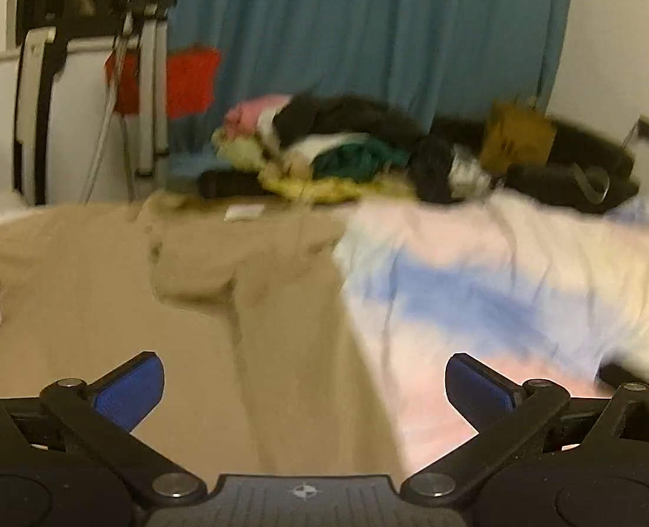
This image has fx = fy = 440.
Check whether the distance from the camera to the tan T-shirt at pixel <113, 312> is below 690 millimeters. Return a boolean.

true

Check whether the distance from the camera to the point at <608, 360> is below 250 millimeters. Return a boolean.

false

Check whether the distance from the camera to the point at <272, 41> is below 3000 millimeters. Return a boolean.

true

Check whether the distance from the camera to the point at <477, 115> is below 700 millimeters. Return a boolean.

false

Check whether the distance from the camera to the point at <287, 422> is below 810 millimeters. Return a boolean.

true

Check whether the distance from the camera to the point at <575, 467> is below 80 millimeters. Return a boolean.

true

